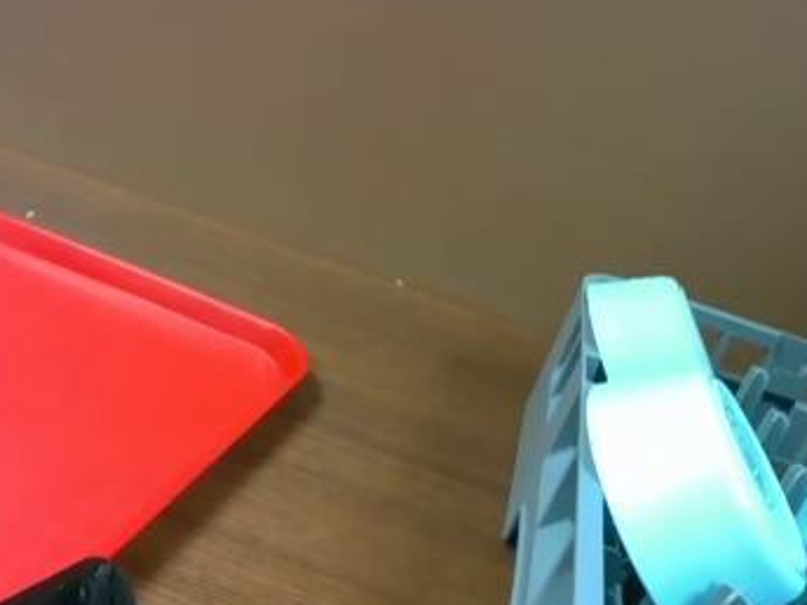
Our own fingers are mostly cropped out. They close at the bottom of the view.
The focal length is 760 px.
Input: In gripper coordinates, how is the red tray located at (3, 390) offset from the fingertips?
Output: Left: 24.4 centimetres, down: 11.7 centimetres, forward: 25.6 centimetres
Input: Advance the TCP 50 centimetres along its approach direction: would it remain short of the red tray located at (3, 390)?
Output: Nope
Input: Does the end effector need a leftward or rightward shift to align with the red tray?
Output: Left
